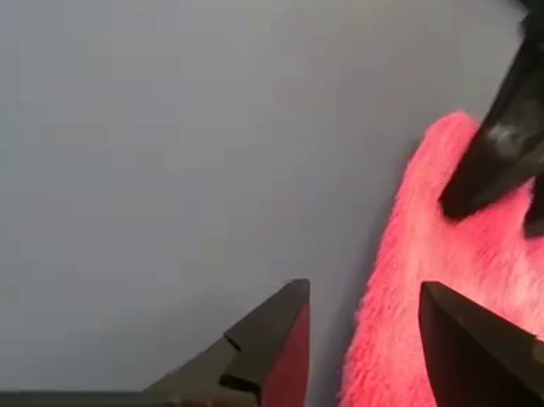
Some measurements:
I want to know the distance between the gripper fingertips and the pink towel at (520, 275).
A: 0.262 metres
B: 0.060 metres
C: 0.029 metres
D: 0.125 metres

D

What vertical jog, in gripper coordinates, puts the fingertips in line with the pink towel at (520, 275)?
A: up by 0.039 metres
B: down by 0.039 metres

B

